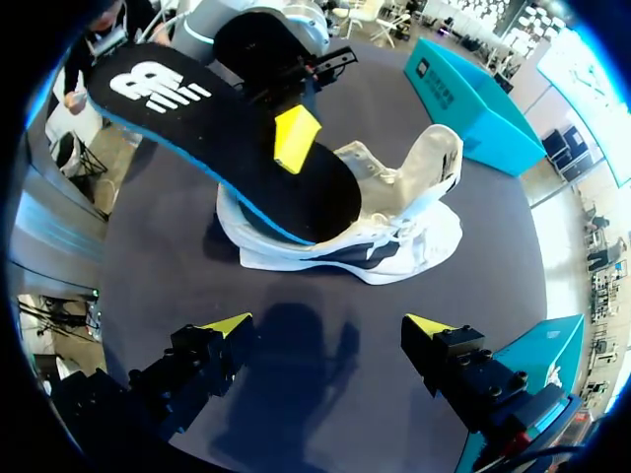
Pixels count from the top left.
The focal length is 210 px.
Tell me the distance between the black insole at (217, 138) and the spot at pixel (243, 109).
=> Approximately 2.9 cm.
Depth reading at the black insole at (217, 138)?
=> Approximately 7.8 cm.
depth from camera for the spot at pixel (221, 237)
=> Approximately 23.8 cm.
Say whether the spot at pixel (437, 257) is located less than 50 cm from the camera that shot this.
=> Yes.
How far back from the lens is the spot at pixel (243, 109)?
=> Approximately 9.2 cm.
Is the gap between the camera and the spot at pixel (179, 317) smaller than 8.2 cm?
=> No.
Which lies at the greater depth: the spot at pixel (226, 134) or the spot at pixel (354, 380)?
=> The spot at pixel (354, 380).
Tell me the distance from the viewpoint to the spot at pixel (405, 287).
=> Approximately 25.6 cm.
